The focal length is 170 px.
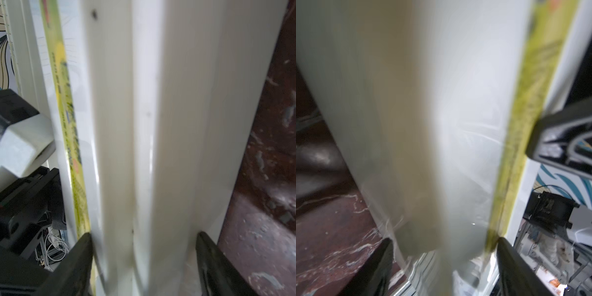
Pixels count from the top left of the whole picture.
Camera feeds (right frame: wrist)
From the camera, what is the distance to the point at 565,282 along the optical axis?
566 millimetres

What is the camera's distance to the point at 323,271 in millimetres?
107

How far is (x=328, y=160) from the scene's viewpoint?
8.2 centimetres

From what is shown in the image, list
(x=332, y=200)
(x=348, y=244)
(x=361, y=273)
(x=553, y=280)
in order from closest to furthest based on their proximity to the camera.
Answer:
(x=361, y=273), (x=332, y=200), (x=348, y=244), (x=553, y=280)

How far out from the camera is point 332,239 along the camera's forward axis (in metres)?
0.102

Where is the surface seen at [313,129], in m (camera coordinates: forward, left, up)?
(0.072, 0.057, 0.008)

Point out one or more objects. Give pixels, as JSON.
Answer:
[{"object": "label strip", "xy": [527, 102]}]

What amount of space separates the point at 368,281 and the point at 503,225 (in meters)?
0.072

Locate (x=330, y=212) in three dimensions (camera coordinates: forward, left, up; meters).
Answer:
(0.094, 0.065, -0.035)

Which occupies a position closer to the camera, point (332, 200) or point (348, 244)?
point (332, 200)

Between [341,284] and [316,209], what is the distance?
43mm

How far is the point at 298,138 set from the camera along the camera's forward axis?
7.0 centimetres

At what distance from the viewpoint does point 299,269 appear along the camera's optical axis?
94 mm

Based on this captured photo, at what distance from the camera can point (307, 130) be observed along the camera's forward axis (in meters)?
0.071

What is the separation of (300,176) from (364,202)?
41mm

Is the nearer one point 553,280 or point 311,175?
point 311,175

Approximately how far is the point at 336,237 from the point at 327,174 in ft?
0.148

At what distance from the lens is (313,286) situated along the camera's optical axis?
0.346 ft
